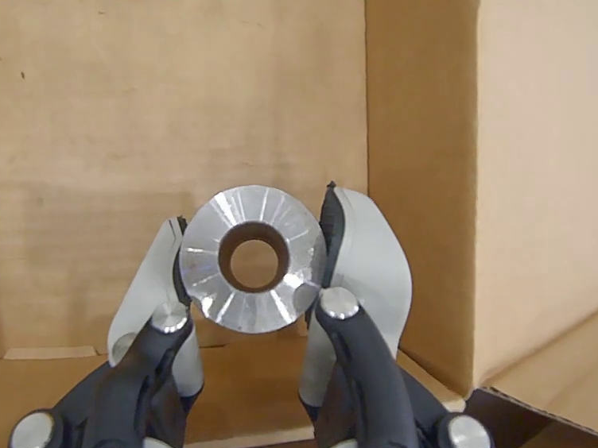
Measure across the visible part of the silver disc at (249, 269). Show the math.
Real size ≈ 4.1 cm
Opposite edges: (236, 331), (267, 187)
Apparent size = √((267 - 236)² + (331 - 187)²) = 147 px
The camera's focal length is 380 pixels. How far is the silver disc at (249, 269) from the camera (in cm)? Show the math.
Depth = focal length × real size / apparent size = 380 × 4.1 / 147 = 10.6 cm
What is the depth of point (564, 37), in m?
0.15
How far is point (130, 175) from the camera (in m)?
0.17
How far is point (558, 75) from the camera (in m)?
0.15
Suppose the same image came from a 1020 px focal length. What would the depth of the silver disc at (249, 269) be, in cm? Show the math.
Depth = focal length × real size / apparent size = 1020 × 4.1 / 147 = 28.4 cm
